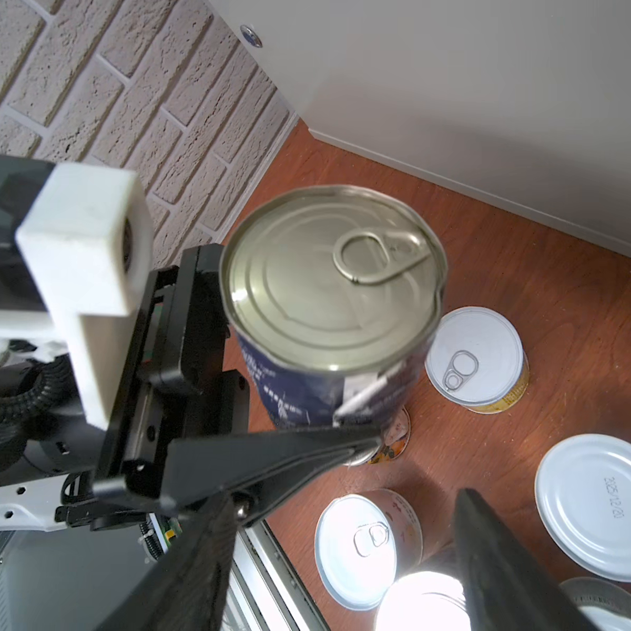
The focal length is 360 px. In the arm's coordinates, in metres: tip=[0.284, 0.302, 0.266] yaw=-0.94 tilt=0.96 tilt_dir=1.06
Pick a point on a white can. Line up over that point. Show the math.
White can: pixel (477, 362)
Where the gripper would land: (493, 471)
Offset right in the picture ≈ 0.008 m (measured parallel to the ground, though from here the point appears left of the landing spot)
Offset up in the picture ≈ 0.076 m
Picture right, in the arm's axes = (cos(yaw), sin(yaw)) = (cos(-0.94), sin(-0.94)) = (0.590, -0.808)
Picture up, in the arm's axes = (-sin(yaw), cos(yaw)) = (0.808, 0.590)
Move = offset right × picture right + offset up × picture up = 0.008 × (0.590, -0.808) + 0.076 × (0.808, 0.590) = (0.066, 0.038) m
Target = tip + move = (0.284, 0.302) + (0.066, 0.038) = (0.350, 0.340) m
Length of the move = √(0.066² + 0.038²) = 0.076 m
Lined up before moving (within 0.02 m)? 0.076 ≥ 0.02, so no
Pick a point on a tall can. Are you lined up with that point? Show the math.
Tall can: pixel (333, 274)
Where the gripper would land: (493, 471)
Offset right in the picture ≈ 0.003 m
Offset up in the picture ≈ 0.061 m
Picture right, in the arm's axes = (cos(yaw), sin(yaw)) = (cos(-0.94), sin(-0.94)) = (0.590, -0.808)
Picture up, in the arm's axes = (-sin(yaw), cos(yaw)) = (0.808, 0.590)
Move = offset right × picture right + offset up × picture up = 0.003 × (0.590, -0.808) + 0.061 × (0.808, 0.590) = (0.051, 0.034) m
Target = tip + move = (0.284, 0.302) + (0.051, 0.034) = (0.335, 0.336) m
Length of the move = √(0.051² + 0.034²) = 0.061 m
Lined up (within 0.02 m)? 0.061 ≥ 0.02, so no
